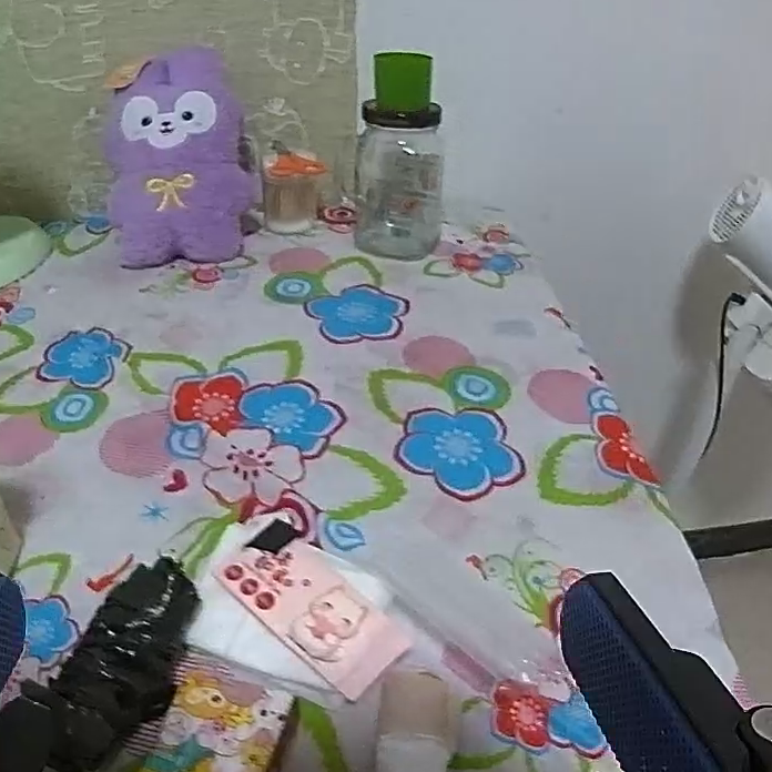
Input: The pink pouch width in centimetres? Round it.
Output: 4
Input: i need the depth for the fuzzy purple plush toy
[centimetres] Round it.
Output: 60
